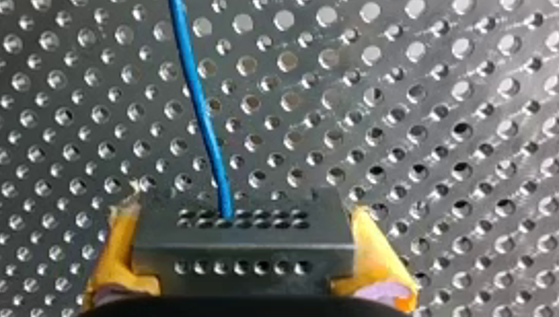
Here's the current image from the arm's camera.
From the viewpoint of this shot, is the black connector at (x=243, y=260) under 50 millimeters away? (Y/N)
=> N
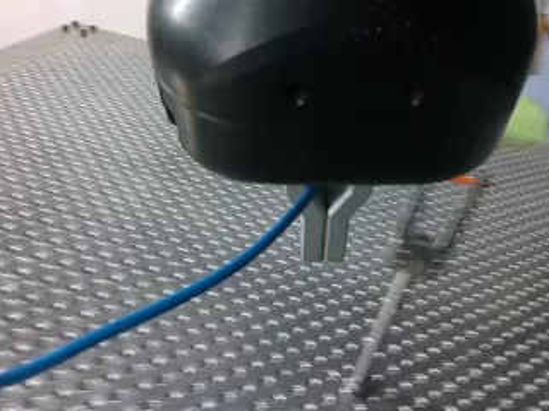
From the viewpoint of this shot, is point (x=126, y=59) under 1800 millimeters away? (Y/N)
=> Y
